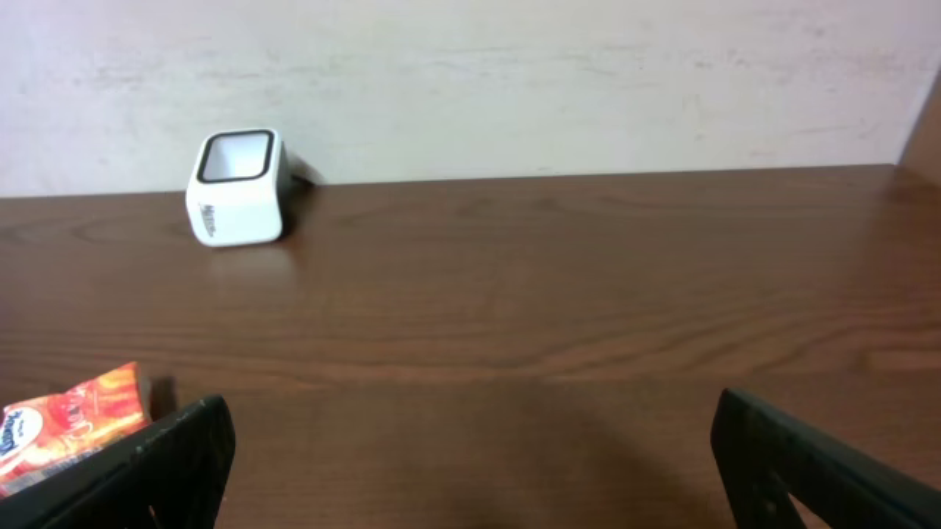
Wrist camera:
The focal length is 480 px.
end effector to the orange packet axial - 5 inches
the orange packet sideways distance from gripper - Left: 9 inches
